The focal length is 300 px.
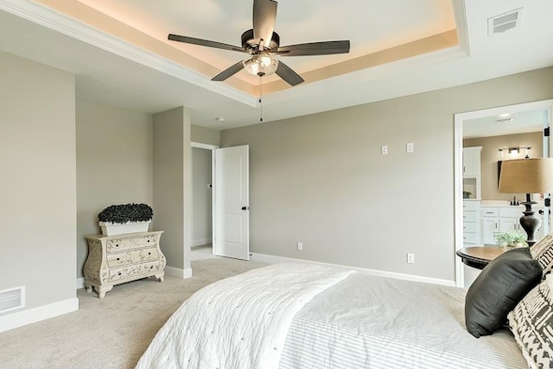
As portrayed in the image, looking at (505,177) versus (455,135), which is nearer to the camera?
(505,177)

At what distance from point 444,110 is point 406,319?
3064 mm

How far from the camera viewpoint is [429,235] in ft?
12.0

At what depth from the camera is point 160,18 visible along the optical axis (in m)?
2.78

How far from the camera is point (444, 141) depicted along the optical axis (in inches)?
140

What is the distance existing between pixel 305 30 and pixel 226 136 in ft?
10.2

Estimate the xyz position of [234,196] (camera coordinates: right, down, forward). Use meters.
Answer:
(-0.76, 0.22, 5.47)

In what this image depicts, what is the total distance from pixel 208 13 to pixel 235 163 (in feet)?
9.73

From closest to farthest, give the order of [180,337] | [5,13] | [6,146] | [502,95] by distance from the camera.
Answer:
[180,337] < [5,13] < [6,146] < [502,95]

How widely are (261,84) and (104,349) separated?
3571 millimetres

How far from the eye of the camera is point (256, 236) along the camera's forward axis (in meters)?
5.30

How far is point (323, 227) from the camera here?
4.52 meters

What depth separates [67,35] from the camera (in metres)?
2.36

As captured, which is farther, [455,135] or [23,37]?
[455,135]

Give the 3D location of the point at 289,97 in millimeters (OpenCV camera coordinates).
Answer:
(169, -1156, 4000)

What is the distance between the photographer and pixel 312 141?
4661mm

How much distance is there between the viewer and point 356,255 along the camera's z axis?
421 centimetres

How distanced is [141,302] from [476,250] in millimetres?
3393

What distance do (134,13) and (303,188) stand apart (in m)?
3.09

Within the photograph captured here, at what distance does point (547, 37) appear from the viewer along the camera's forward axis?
7.95 ft

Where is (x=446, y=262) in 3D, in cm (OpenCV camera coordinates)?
(202, 93, 354)

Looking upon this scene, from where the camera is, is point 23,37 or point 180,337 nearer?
point 180,337

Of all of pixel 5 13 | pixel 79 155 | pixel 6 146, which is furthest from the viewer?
pixel 79 155
